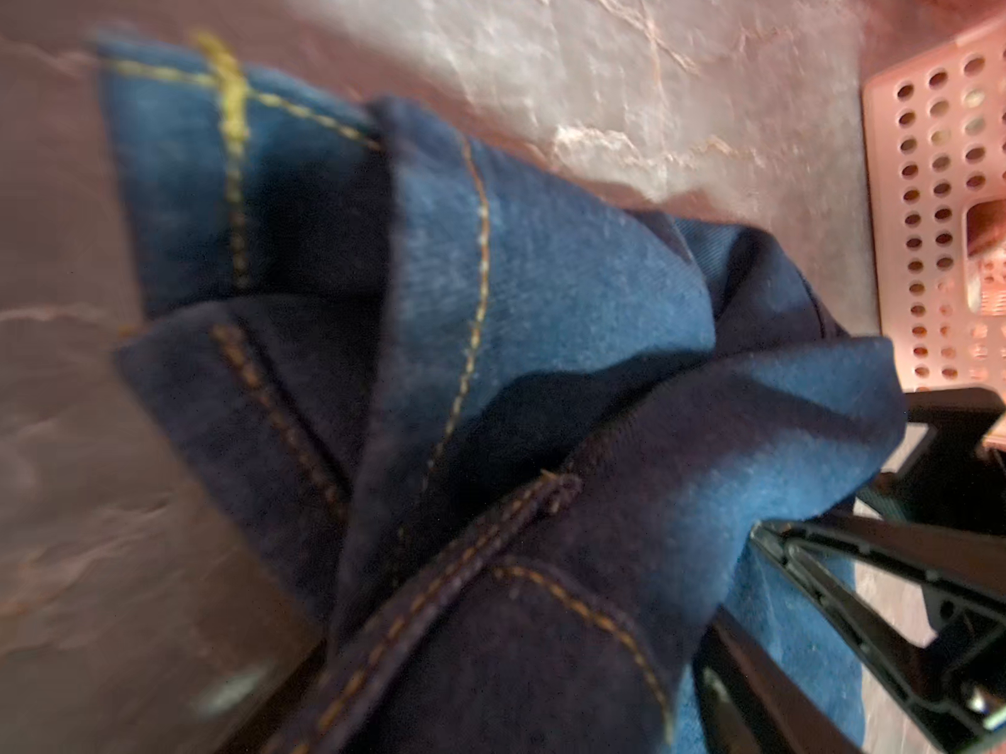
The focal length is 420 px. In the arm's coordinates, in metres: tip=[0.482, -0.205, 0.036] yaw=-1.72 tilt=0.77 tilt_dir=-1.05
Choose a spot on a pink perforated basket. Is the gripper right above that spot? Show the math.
Pink perforated basket: at (957, 111)
Where the gripper would land: (474, 574)
Error right in the image ≈ 0.294 m
Error up in the image ≈ 0.192 m
Image right, in the arm's axes = (cos(yaw), sin(yaw)) = (cos(-1.72), sin(-1.72)) = (-0.149, -0.989)
Image up, in the arm's axes = (-sin(yaw), cos(yaw)) = (0.989, -0.149)
Move = error right × image right + error up × image up = 0.294 × (-0.149, -0.989) + 0.192 × (0.989, -0.149) = (0.146, -0.319) m
New position = tip + move = (0.482, -0.205) + (0.146, -0.319) = (0.628, -0.524) m
Distance to move = √(0.146² + (-0.319)²) = 0.351 m
Lined up (within 0.02 m)? 0.351 ≥ 0.02, so no
